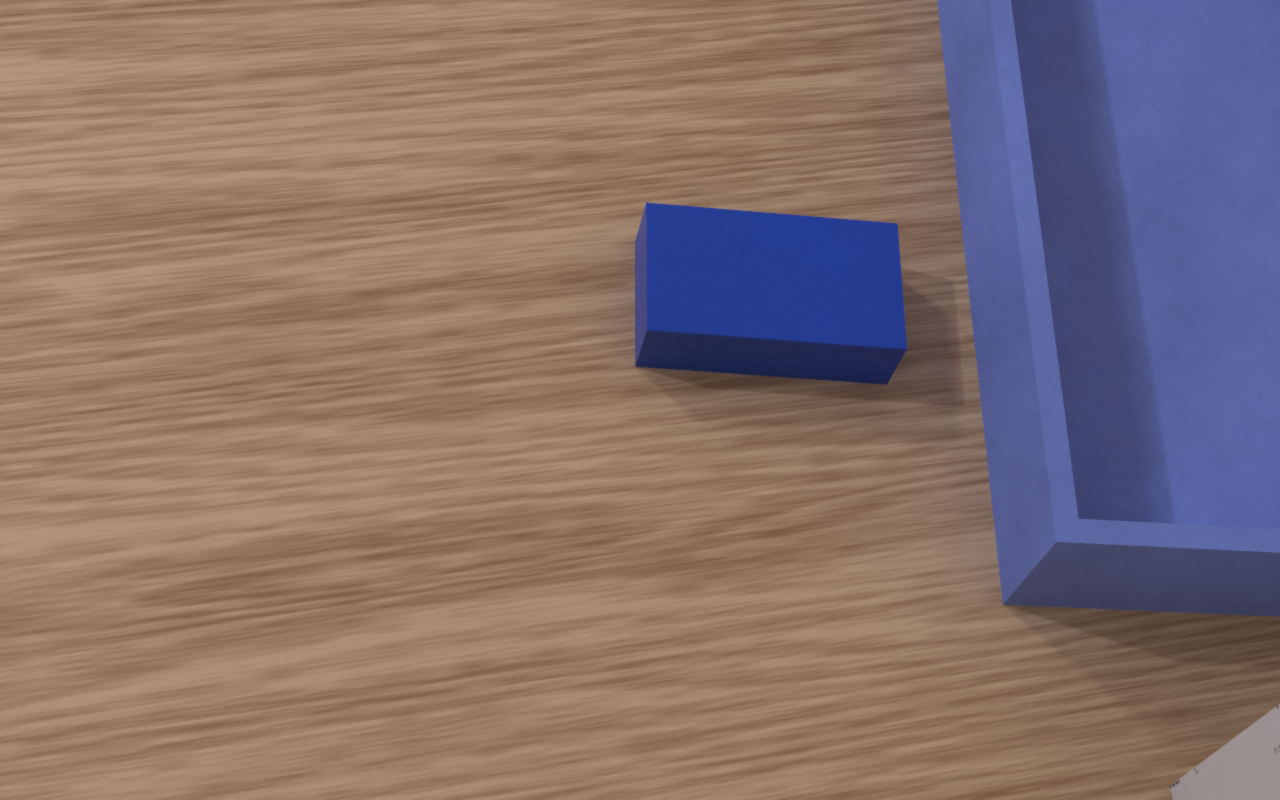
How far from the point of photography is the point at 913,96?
628mm

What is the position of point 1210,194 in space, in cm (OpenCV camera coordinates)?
(17.9, -6.5, 62.4)

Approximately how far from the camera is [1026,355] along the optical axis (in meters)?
0.542

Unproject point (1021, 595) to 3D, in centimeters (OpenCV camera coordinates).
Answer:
(10.5, 5.4, 54.4)

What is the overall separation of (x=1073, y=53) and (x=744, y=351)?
0.557 feet

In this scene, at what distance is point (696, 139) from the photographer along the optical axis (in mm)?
607

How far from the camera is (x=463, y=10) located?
61.6 cm

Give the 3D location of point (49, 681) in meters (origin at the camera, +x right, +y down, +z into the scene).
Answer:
(-0.148, 0.071, 0.499)

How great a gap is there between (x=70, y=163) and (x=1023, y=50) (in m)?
0.299

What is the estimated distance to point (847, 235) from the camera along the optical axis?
573 mm

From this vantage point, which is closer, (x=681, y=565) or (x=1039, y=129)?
(x=681, y=565)

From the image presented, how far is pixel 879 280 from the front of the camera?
22.34 inches

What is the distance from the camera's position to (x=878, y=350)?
0.559 meters

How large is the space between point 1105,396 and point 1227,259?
69 mm

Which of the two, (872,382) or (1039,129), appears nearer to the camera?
(872,382)

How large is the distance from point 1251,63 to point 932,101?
0.112 m

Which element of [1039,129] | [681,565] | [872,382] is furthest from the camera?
[1039,129]

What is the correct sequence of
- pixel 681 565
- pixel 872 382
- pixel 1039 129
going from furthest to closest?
pixel 1039 129
pixel 872 382
pixel 681 565

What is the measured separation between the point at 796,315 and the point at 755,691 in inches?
4.19

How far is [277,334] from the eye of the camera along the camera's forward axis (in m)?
0.554

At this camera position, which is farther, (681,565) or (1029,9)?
(1029,9)

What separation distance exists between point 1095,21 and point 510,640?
291 mm

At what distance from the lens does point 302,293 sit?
561mm
